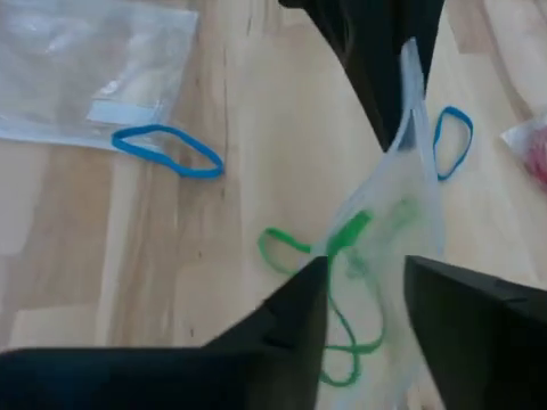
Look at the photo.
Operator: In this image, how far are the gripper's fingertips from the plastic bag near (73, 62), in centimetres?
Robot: 31.0cm
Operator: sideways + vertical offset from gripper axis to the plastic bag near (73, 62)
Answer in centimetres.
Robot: left: 21.4cm and up: 6.2cm
